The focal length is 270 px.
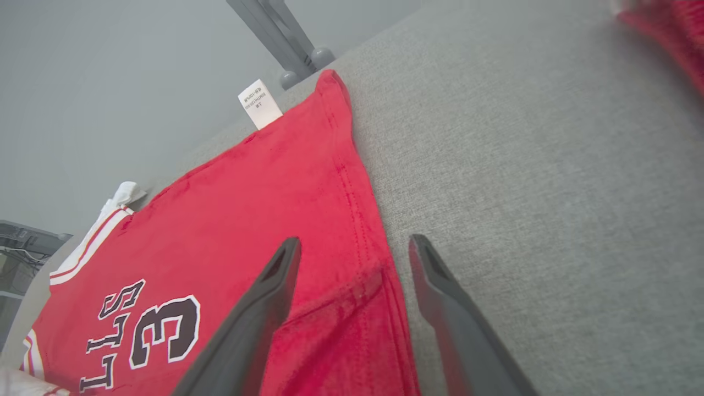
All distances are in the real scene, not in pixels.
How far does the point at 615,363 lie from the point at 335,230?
0.405 ft

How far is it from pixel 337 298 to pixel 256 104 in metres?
0.173

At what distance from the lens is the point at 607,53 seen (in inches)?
4.87

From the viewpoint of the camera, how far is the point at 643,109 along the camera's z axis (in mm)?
108

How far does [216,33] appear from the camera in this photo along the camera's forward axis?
446 mm

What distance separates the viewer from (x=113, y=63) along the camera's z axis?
458 millimetres

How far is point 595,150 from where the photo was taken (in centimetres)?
11.1

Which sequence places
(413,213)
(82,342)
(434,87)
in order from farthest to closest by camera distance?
(82,342) → (434,87) → (413,213)

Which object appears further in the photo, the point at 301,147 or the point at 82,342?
the point at 82,342

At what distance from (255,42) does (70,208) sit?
2.553 feet

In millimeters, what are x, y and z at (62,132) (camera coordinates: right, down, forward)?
(-619, -187, 555)

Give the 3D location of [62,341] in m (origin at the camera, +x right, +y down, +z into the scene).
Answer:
(-0.284, 0.120, 0.253)

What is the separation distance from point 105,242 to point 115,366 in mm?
141

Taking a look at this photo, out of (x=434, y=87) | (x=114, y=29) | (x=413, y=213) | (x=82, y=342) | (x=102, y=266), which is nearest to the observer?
(x=413, y=213)

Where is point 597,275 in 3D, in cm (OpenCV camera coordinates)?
(8.9, 2.0, 9.6)

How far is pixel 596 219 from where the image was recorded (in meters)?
0.102

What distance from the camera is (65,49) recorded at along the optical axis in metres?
0.423

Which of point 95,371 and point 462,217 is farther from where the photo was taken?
point 95,371

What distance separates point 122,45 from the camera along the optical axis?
0.436m

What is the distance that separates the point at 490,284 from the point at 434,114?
0.099 meters

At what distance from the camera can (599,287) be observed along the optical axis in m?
0.094

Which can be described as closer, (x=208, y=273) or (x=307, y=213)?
(x=307, y=213)

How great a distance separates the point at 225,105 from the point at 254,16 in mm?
196
